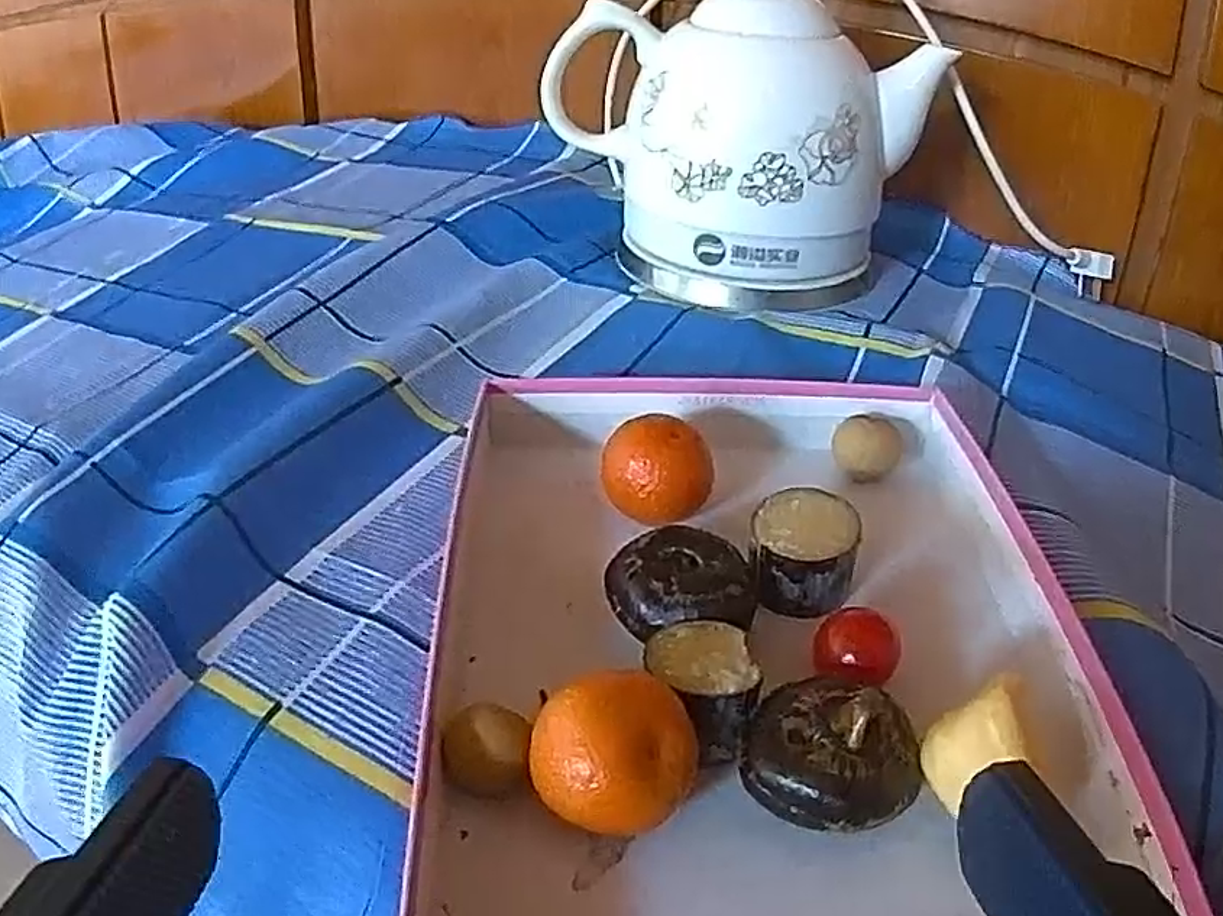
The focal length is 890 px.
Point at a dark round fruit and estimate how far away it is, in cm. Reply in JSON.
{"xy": [678, 575], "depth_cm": 26.1}
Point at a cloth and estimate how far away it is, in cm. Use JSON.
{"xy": [106, 437], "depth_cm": 34.2}
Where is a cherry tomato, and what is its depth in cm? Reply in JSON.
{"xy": [854, 646], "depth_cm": 24.3}
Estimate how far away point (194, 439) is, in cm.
35.8
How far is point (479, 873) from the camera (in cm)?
20.9
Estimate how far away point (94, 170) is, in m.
0.688
